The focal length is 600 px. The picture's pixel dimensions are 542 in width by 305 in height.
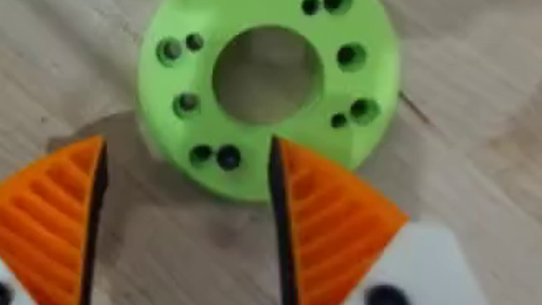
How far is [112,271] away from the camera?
24.2 centimetres

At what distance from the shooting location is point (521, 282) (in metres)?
0.261

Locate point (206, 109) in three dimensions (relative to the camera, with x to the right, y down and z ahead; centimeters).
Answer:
(-2.3, -1.5, 21.4)

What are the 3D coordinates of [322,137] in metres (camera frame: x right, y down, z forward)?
(0.017, -0.005, 0.220)

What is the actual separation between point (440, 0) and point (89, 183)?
0.147m

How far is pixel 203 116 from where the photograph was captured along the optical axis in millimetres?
214

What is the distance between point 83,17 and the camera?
8.73 inches

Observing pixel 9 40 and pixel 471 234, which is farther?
pixel 471 234

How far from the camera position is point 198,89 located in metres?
0.212

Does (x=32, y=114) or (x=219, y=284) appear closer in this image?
(x=32, y=114)

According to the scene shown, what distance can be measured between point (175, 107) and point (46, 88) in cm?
5.4

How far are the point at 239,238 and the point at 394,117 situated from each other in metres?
0.077

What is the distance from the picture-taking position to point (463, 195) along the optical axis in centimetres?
25.1

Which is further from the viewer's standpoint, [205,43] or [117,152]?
[117,152]

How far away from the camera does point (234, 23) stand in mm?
210

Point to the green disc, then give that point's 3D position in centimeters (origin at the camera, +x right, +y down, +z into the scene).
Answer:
(269, 71), at (-0.1, -3.1, 23.1)

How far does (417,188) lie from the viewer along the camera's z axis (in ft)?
0.817

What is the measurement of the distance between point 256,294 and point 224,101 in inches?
3.20
